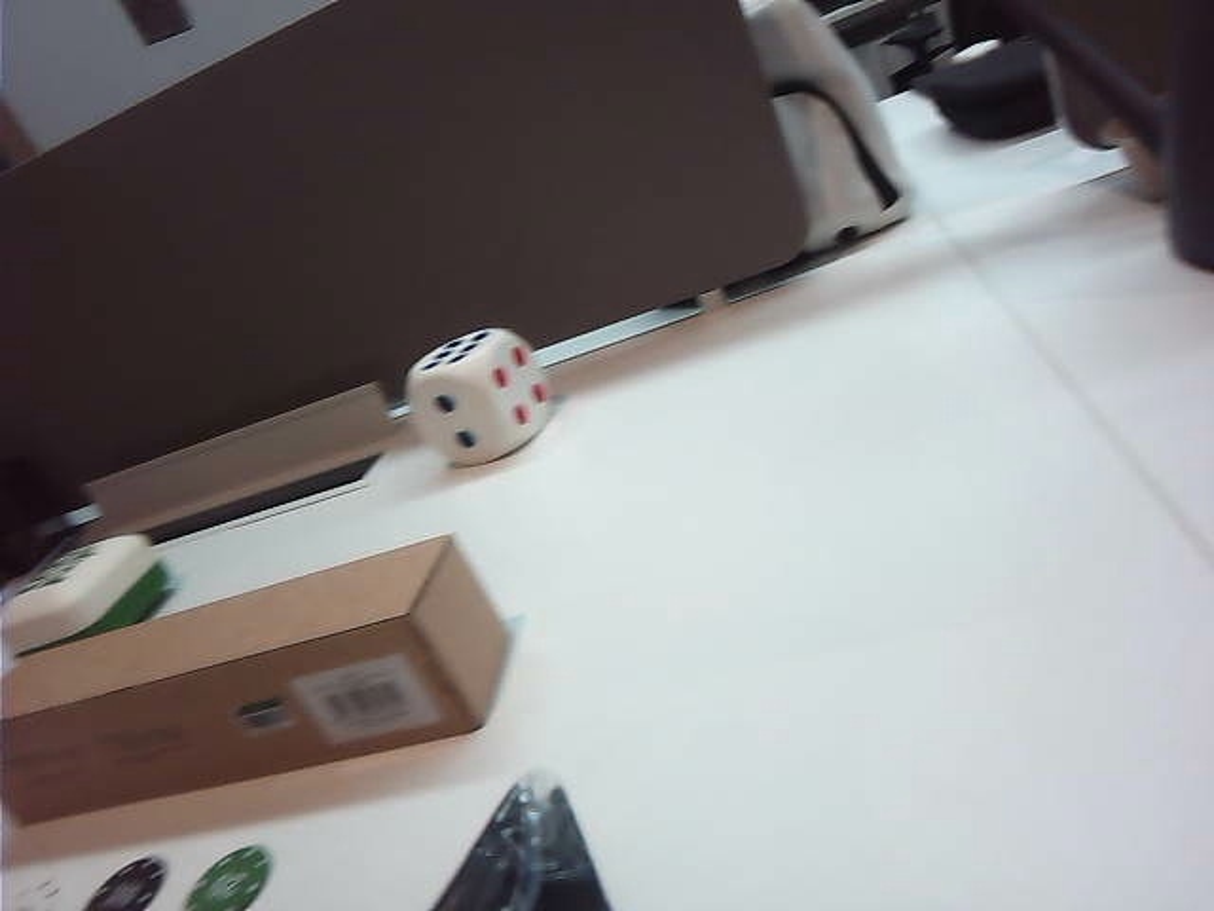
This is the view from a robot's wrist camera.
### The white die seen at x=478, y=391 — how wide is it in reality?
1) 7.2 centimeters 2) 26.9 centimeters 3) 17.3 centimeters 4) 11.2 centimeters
4

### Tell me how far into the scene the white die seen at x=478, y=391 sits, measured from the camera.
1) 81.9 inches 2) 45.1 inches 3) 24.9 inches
3

